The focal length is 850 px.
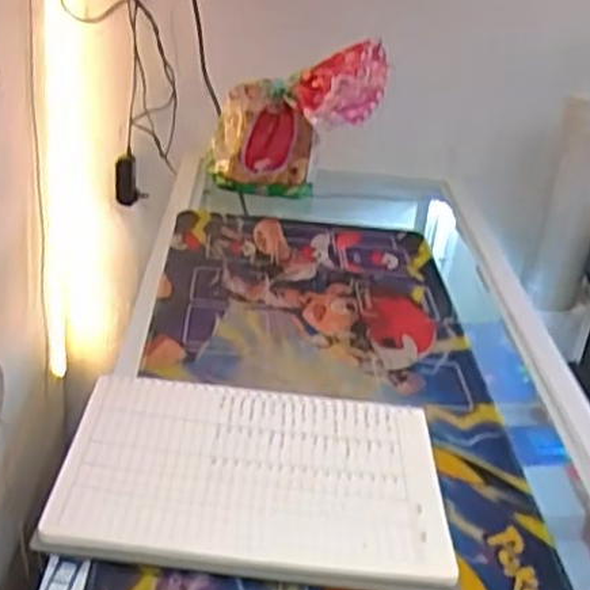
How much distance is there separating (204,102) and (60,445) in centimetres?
55.1

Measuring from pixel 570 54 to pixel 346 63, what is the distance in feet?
0.929

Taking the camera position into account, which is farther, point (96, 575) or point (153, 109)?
point (153, 109)

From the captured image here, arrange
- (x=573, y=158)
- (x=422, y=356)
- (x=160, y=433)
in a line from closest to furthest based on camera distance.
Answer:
(x=160, y=433), (x=422, y=356), (x=573, y=158)

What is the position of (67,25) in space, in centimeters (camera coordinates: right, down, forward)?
(-28.3, -33.5, 104.7)

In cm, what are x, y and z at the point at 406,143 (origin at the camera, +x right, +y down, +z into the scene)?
(14.3, -19.7, 113.5)

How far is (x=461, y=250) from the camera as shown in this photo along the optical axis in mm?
1172

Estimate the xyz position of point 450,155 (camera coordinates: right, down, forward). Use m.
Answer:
(0.206, -0.186, 1.167)

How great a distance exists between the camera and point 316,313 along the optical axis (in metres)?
0.823

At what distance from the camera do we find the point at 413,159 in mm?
1166

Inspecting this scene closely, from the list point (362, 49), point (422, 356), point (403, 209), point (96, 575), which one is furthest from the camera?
point (403, 209)

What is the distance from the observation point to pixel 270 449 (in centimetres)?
61.2

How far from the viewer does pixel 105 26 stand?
1.054 m

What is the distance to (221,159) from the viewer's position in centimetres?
104.8

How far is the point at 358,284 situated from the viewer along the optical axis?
88.8 cm

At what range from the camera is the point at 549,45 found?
1046 millimetres

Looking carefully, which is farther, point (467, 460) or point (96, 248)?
point (96, 248)

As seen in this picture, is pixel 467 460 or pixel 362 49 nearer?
pixel 467 460

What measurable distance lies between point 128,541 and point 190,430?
0.120 metres

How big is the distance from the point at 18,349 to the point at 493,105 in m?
0.684

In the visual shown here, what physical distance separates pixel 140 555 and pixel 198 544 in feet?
0.119

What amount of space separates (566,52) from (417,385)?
0.544m

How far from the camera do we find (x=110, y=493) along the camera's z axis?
0.539m
